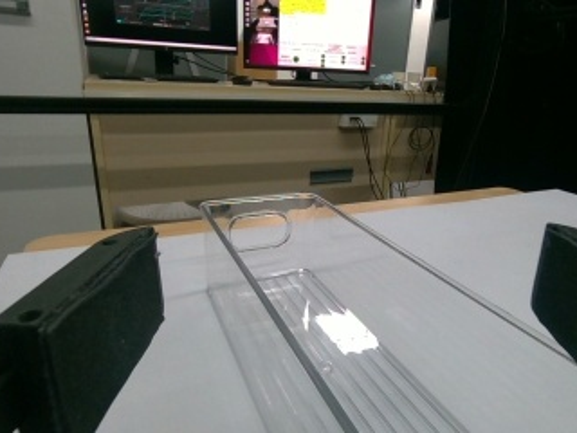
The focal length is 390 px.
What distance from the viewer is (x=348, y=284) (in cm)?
29.6

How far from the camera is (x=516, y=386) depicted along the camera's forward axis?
17.1 centimetres

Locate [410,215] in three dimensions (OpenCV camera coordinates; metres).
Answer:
(0.164, -0.001, 0.519)

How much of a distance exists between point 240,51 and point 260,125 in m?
0.485

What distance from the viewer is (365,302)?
0.916 ft

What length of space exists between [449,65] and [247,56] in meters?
0.874

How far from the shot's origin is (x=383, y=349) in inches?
10.08

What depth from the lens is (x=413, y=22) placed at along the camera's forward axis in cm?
340.6

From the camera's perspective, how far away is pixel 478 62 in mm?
1426

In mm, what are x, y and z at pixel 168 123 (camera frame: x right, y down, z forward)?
(-419, -326, 1391)

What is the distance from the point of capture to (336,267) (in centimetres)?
30.9

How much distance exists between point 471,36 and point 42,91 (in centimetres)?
144.9

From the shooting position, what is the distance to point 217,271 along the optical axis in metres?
0.286

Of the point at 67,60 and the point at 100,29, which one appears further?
the point at 100,29

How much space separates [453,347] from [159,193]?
4.591 feet

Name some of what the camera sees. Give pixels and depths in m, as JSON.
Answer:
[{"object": "tray", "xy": [320, 314], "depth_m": 0.293}]

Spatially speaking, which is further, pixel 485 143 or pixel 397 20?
pixel 397 20

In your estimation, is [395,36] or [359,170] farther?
[395,36]
